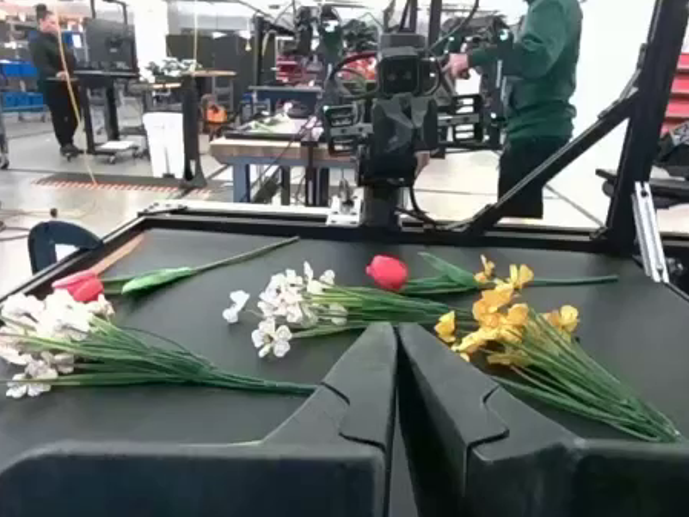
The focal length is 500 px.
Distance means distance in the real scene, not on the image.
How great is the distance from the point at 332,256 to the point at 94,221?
11.039ft

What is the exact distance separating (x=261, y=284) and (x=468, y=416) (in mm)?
547

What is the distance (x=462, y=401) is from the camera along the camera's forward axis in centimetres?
6.9

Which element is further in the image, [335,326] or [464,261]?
[464,261]

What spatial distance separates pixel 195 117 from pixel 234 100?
526mm

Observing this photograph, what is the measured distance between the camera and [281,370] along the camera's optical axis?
0.431 metres

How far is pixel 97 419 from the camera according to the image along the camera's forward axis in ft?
1.201

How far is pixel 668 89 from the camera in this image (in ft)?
2.206

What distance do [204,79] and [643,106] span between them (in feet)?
15.727

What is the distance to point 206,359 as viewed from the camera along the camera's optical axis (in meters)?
0.421

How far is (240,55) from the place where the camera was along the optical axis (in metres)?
4.814

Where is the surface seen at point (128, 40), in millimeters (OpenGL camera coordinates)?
(-2107, 2124, -4866)

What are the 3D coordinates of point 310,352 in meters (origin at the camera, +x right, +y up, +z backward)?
(-0.031, -0.086, -0.459)

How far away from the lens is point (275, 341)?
456mm

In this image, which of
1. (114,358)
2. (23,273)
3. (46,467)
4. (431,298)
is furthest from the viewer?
(23,273)

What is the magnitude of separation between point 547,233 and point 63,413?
68.2 cm

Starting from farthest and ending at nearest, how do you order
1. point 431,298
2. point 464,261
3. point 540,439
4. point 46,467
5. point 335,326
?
point 464,261 > point 431,298 > point 335,326 > point 540,439 > point 46,467

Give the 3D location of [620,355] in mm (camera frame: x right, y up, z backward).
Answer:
(263, -92, -465)

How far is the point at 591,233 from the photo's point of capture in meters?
0.759

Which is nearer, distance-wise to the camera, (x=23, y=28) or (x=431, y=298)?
(x=431, y=298)

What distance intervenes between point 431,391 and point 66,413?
15.00 inches

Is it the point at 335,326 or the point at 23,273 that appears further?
the point at 23,273

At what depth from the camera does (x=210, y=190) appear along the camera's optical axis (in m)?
4.389
